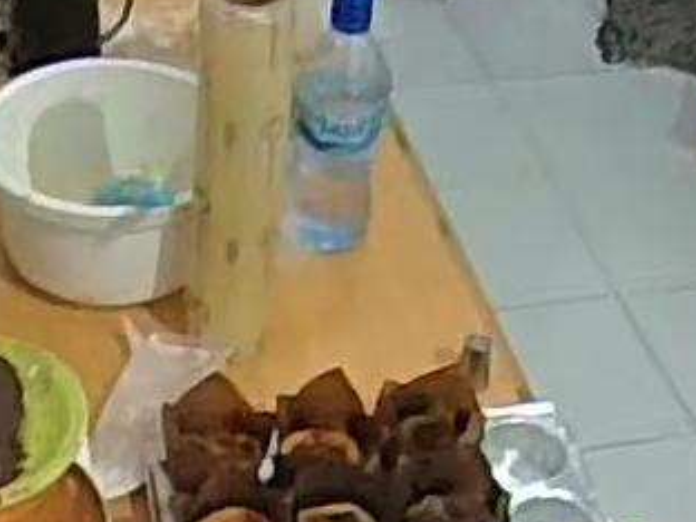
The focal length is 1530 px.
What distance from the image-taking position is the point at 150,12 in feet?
4.982

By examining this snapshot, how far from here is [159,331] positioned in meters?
1.158

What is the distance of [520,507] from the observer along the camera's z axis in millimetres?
1039

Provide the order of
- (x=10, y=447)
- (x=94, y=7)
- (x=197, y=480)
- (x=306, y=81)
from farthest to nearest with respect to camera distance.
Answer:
(x=94, y=7), (x=306, y=81), (x=197, y=480), (x=10, y=447)

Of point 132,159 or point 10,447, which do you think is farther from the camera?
point 132,159

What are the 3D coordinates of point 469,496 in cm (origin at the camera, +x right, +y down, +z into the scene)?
(8.0, 15.5, 101.2)

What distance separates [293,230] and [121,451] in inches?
10.21

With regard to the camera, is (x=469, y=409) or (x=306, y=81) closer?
(x=469, y=409)

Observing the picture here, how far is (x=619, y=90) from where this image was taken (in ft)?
8.533

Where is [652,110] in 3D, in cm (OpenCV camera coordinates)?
(50.0, -24.8, 255.3)

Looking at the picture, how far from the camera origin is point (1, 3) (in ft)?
4.619

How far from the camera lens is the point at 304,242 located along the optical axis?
123.9 centimetres

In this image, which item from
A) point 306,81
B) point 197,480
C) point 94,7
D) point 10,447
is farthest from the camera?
point 94,7

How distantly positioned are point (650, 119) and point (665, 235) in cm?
20.0

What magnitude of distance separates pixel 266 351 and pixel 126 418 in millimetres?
132

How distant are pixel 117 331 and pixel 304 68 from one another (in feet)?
0.836

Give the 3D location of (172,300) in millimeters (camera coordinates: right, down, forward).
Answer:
(-138, 31, 1195)

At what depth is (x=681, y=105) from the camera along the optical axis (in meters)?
2.538

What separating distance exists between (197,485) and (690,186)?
66.10 inches

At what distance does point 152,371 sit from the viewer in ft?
3.725

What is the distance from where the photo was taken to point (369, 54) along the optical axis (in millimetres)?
1189

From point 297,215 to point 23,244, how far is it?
0.224 m
